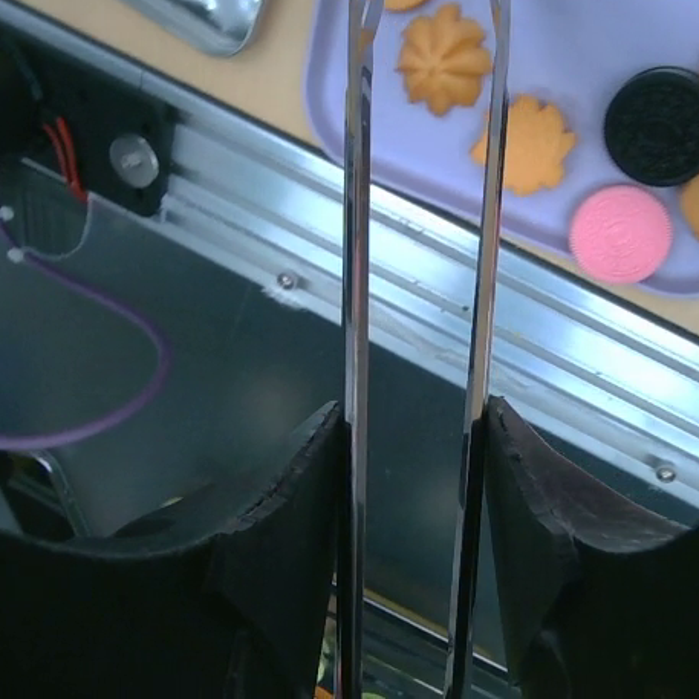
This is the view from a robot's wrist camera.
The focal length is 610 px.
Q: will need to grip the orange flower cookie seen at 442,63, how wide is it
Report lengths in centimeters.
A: 3.6 centimeters, roughly.
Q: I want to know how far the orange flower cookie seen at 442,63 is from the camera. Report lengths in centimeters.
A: That's 25.6 centimeters.
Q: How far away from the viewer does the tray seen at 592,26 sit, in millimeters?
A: Approximately 242 millimeters.
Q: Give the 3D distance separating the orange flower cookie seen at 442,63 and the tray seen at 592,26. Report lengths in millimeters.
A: Approximately 63 millimeters.
